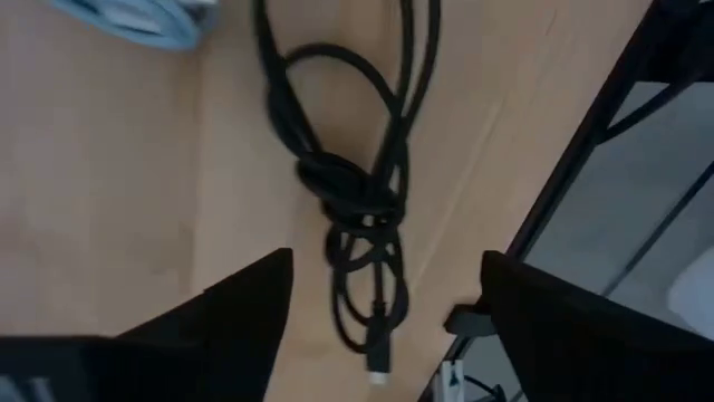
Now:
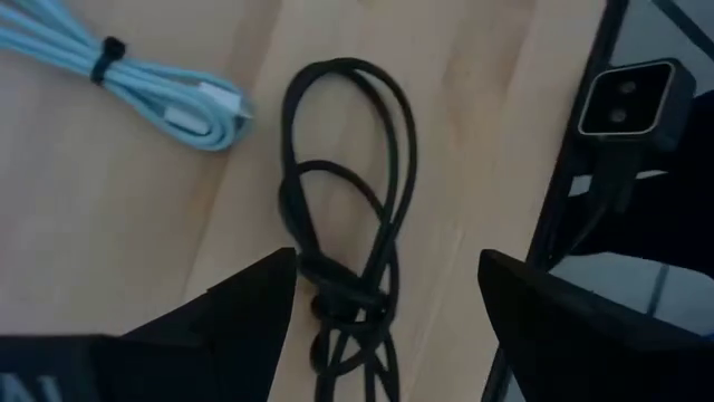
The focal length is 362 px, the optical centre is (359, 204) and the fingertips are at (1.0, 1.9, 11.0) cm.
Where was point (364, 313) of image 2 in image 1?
[371, 217]
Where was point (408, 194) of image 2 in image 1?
[425, 83]
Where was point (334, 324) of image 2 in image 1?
[342, 228]
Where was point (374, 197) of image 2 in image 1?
[383, 84]
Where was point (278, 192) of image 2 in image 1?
[265, 96]
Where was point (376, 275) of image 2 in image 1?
[385, 175]
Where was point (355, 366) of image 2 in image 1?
[364, 265]
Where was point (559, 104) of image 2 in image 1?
out of view
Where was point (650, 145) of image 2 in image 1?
out of view
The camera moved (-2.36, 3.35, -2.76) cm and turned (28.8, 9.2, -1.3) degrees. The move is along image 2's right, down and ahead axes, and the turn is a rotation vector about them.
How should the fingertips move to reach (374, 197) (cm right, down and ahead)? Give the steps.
Match in image 1: (383, 84)
Lens distortion: small
Corrected for the turn = (383, 84) rotated by (-28.8, -9.2, 1.3) degrees = (324, 271)
Disparity in y = 271 - 197 = 74 px
Pixels from centre = 271 - 204 = 67 px
Depth = (focal length * move down - pixels from centre * move ahead) / disparity = (362 * 3.35 - 67 * (-2.76)) / 74 = (1212.7 - (-184.92)) / 74 = 1397.62 / 74 = 18.9 cm
Right of the camera = (x - centre x) * depth / focal length = (374 - 359) * 18.9 / 362 = 0.8 cm
Down from the camera = (y - centre y) * depth / focal length = (197 - 204) * 18.9 / 362 = -0.4 cm
Offset = (right, down, depth) - fingertips = (0.8, -0.4, 18.9) - (1.0, 1.9, 11.0) = (-0.2, -2.3, 7.9) cm
Between the fingers? no
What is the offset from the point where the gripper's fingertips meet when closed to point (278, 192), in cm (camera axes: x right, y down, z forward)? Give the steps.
Match in image 1: (265, 96)
Lens distortion: small
Corrected for the turn = (265, 96) rotated by (-28.8, -9.2, 1.3) degrees = (202, 279)
Disparity in y = 279 - 192 = 87 px
Pixels from centre = 279 - 204 = 75 px
Depth = (focal length * move down - pixels from centre * move ahead) / disparity = (362 * 3.35 - 75 * (-2.76)) / 87 = (1212.7 - (-207)) / 87 = 1419.7 / 87 = 16.3 cm
Right of the camera = (x - centre x) * depth / focal length = (278 - 359) * 16.3 / 362 = -3.6 cm
Down from the camera = (y - centre y) * depth / focal length = (192 - 204) * 16.3 / 362 = -0.5 cm
Offset = (right, down, depth) - fingertips = (-3.6, -0.5, 16.3) - (1.0, 1.9, 11.0) = (-4.6, -2.4, 5.3) cm
Between the fingers? no
